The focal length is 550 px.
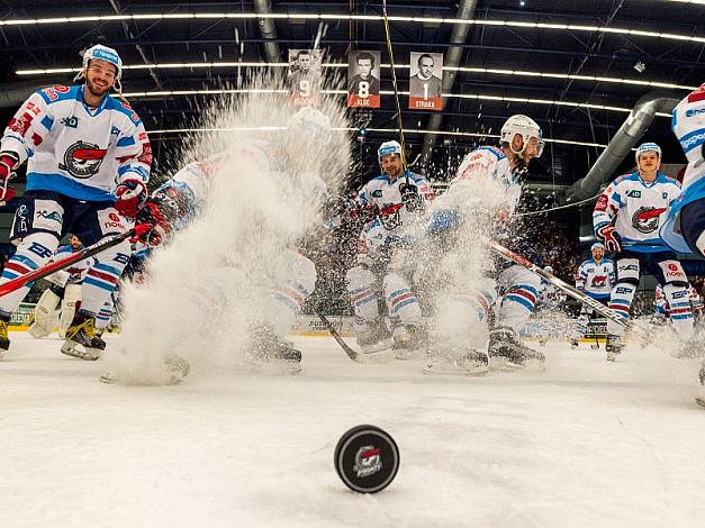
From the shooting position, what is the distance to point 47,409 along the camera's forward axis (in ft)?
4.77

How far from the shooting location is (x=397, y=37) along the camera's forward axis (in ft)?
40.3

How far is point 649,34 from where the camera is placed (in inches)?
429

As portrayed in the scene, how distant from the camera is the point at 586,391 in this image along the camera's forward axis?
2.28 metres

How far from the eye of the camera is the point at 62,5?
37.9ft

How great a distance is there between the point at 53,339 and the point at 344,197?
3061mm

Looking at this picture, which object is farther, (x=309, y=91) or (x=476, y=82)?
(x=476, y=82)

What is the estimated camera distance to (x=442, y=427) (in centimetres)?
133

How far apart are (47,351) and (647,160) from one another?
17.0 feet

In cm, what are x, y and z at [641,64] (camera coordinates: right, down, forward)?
(608, -420, 1160)

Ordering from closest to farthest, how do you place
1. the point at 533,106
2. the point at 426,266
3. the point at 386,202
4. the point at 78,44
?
1. the point at 426,266
2. the point at 386,202
3. the point at 78,44
4. the point at 533,106

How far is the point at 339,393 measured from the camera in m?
1.97

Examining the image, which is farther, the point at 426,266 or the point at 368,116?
the point at 368,116

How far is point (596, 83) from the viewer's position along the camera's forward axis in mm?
14024

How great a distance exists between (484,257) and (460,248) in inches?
6.4

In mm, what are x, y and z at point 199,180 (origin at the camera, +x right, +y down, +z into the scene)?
(-678, -372, 2469)

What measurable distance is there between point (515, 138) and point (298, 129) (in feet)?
4.98

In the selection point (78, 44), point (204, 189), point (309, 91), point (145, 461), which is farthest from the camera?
point (78, 44)

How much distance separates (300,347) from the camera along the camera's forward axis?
5.50 metres

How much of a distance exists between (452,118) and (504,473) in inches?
639

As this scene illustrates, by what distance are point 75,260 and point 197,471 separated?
1.86 meters

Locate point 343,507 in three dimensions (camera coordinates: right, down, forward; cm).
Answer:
(-1, 33, 75)

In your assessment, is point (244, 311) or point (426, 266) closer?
point (244, 311)
